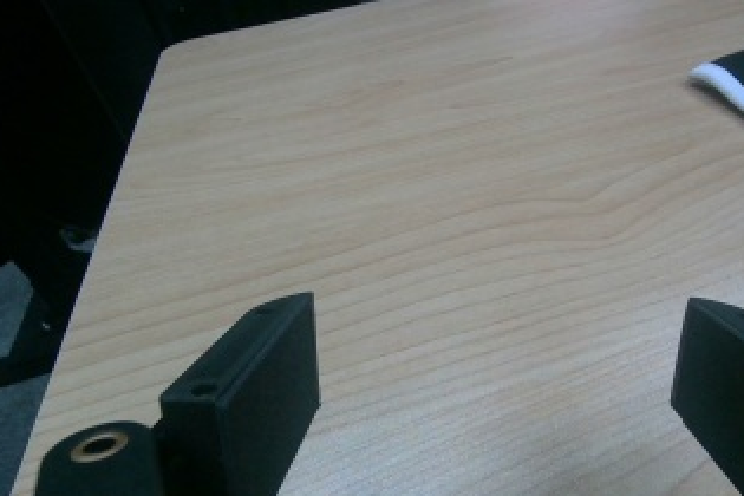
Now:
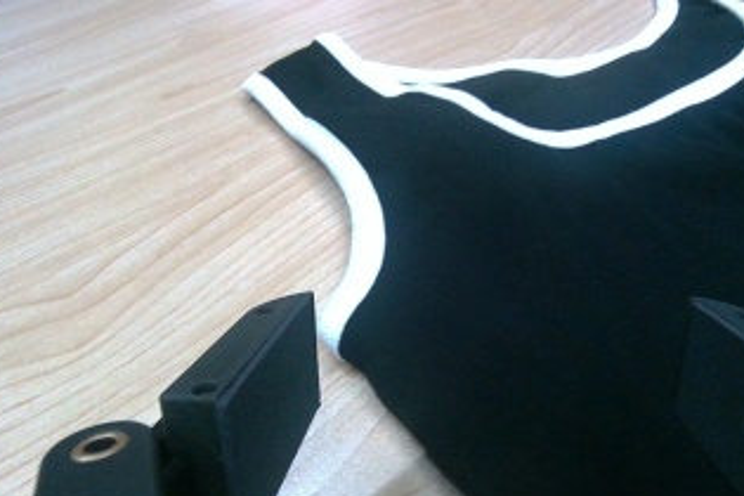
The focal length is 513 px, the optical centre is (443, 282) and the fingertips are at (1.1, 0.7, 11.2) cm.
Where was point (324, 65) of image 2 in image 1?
out of view
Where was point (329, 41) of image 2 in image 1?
out of view
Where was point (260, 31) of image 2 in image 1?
[678, 34]
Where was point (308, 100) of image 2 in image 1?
out of view
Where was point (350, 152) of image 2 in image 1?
out of view
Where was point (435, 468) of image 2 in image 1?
out of view
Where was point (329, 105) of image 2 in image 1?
out of view
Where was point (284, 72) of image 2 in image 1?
[736, 65]
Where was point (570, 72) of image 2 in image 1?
out of view
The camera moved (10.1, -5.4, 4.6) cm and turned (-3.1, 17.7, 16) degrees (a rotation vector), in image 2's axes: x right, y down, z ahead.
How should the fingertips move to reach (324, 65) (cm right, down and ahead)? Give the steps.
Match in image 1: out of view, so can't triangulate
Depth ≈ 23.2 cm
Right of the camera = (x - centre x) · depth / focal length = (324 - 443) · 23.2 / 513 = -5.4 cm
Down from the camera = (y - centre y) · depth / focal length = (65 - 282) · 23.2 / 513 = -9.8 cm
Offset = (right, down, depth) - fingertips = (-5.4, -9.8, 23.2) - (1.1, 0.7, 11.2) = (-6.5, -10.5, 12.0) cm
Between the fingers? no
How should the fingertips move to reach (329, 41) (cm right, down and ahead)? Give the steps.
Match in image 1: out of view, so can't triangulate
Depth ≈ 24.4 cm
Right of the camera ≈ -5.5 cm
Down from the camera ≈ -11.6 cm
Offset = (right, down, depth) - fingertips = (-5.5, -11.6, 24.4) - (1.1, 0.7, 11.2) = (-6.6, -12.3, 13.2) cm
Between the fingers? no
